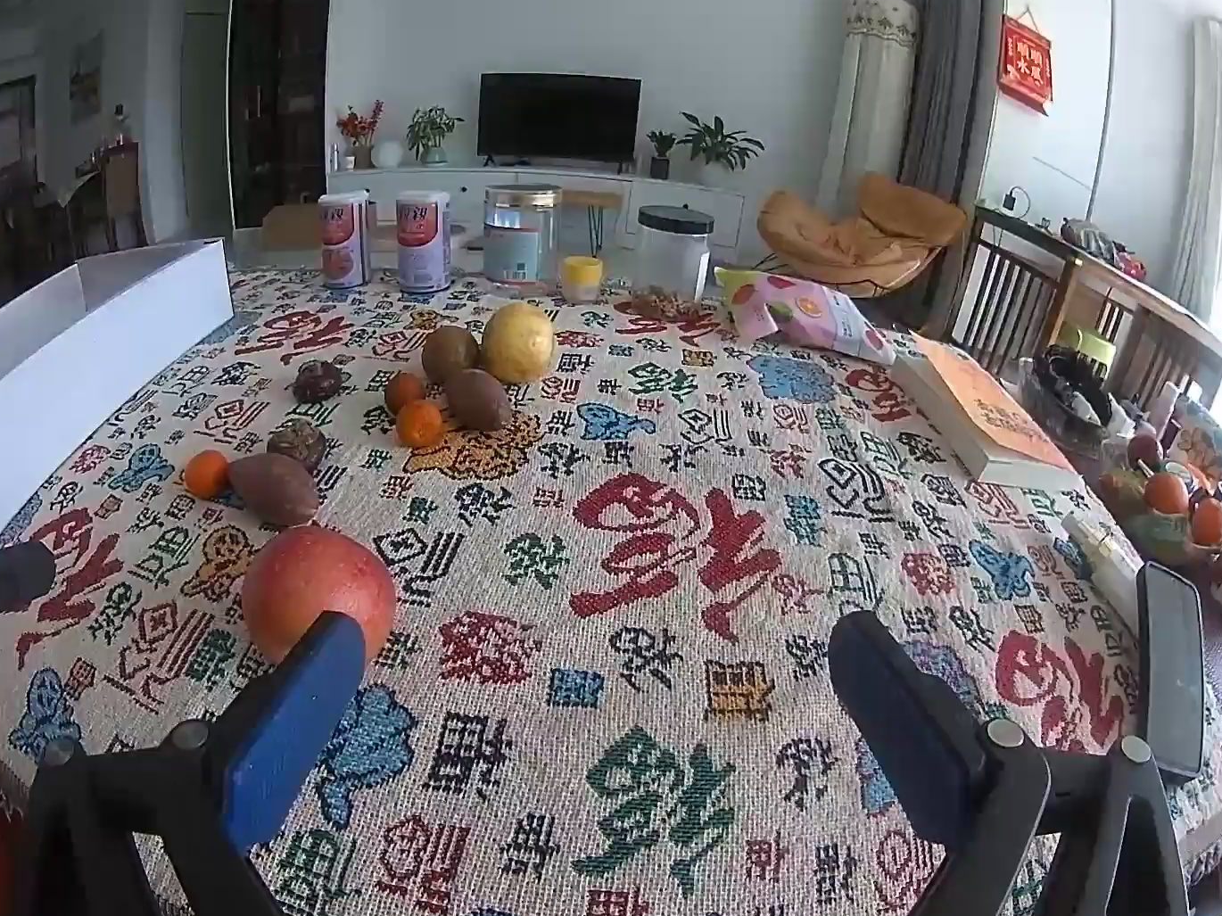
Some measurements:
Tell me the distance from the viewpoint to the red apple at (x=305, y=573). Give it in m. Looks like 0.188 m.
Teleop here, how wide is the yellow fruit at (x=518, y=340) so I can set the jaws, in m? Close to 0.056 m.
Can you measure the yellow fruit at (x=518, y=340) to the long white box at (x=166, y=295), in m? They're about 0.381 m apart.
